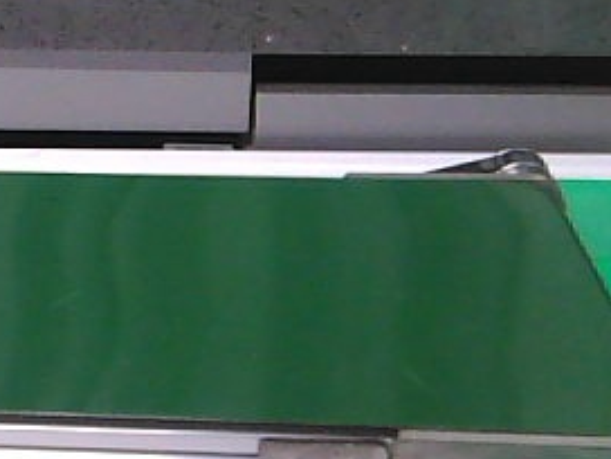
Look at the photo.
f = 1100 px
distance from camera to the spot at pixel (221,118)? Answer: 23.8 inches.
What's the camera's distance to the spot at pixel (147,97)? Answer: 23.5 inches.
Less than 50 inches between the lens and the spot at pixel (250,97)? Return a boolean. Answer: True
